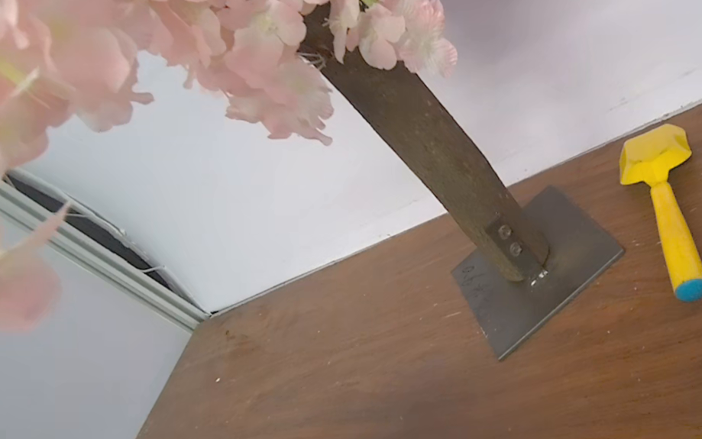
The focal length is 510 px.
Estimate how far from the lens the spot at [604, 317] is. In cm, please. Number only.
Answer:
36.9
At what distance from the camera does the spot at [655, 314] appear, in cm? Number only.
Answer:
33.7
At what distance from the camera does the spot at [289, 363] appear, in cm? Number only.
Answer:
68.2
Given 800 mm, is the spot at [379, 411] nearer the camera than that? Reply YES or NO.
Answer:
YES
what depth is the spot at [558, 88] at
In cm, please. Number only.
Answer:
50.1
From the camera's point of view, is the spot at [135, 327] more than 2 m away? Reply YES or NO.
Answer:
NO
